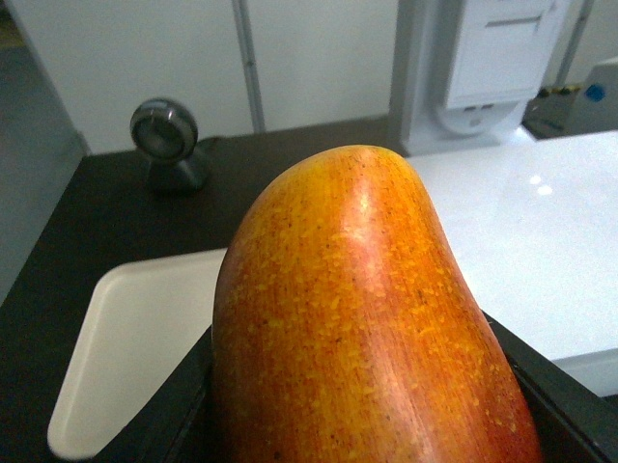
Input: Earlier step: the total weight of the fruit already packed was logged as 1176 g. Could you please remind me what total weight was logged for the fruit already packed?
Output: 1176 g
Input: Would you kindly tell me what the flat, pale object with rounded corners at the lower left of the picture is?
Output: It is a beige tray.
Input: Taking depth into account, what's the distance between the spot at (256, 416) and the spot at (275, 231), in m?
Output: The spot at (275, 231) lies at a distance from the spot at (256, 416) of about 0.032 m.
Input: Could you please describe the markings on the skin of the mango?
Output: The skin is covered in small pale speckles over a blend of red, orange and yellow.
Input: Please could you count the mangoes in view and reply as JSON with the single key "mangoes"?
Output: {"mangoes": 1}
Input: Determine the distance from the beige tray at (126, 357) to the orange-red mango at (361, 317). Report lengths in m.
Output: A string stretched from the beige tray at (126, 357) to the orange-red mango at (361, 317) would measure 0.402 m.
